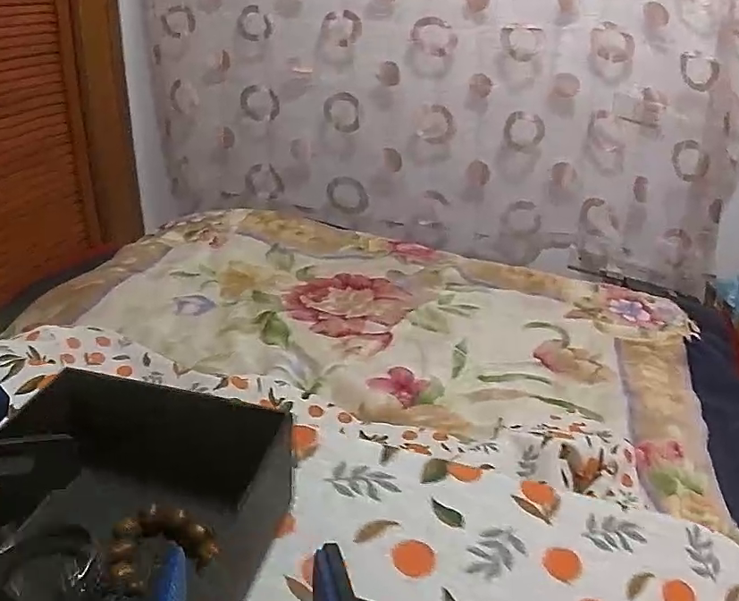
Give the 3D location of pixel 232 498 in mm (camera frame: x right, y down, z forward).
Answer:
(-66, 97, 251)

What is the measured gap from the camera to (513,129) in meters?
1.88

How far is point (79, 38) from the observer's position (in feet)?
3.54

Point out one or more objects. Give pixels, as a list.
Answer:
- box (245, 464)
- beads (163, 529)

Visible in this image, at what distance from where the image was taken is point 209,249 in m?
1.25

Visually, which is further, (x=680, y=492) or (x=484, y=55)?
(x=484, y=55)

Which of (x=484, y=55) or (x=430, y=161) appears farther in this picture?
(x=430, y=161)

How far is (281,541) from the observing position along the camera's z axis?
237 mm

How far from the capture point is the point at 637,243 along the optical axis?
6.178 feet

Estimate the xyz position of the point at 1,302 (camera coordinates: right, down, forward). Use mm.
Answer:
(-765, -30, 981)

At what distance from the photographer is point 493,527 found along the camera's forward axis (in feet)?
0.84

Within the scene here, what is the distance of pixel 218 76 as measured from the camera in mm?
2018

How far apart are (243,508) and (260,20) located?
2.09m

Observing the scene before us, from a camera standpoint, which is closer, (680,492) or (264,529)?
(264,529)

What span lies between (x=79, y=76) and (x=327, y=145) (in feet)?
3.51

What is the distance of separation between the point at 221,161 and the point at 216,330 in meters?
1.38

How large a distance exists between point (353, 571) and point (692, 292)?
81.60 inches

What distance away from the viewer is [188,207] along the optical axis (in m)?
2.29
